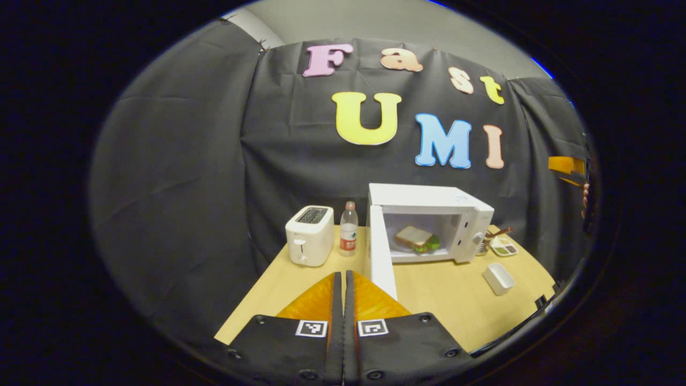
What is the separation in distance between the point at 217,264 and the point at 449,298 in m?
1.002

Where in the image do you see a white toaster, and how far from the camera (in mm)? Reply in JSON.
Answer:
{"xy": [308, 236], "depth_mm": 487}

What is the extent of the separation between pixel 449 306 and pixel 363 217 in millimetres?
619

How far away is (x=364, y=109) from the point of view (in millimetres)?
761

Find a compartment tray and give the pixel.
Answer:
[505,248]

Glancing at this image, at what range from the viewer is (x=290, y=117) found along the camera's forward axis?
0.746 metres

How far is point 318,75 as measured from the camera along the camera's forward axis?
72.5cm

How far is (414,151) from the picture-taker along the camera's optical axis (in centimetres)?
80.7

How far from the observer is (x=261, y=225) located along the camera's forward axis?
912 millimetres

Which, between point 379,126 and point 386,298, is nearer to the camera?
point 386,298

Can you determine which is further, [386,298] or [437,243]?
[437,243]

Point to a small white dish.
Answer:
[498, 279]

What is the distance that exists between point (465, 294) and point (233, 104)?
1.335 m

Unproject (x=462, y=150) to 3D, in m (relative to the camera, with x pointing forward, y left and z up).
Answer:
(0.767, -0.675, 0.292)

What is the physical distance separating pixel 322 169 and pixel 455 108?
0.864 meters

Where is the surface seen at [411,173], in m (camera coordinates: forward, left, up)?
(0.840, -0.355, 0.130)

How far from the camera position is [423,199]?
1.726 feet

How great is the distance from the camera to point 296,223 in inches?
20.46

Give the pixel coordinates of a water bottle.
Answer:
(348, 228)

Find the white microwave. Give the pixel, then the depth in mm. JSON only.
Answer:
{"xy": [429, 197], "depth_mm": 551}

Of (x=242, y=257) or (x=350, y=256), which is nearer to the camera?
(x=350, y=256)

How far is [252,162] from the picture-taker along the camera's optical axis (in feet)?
2.612
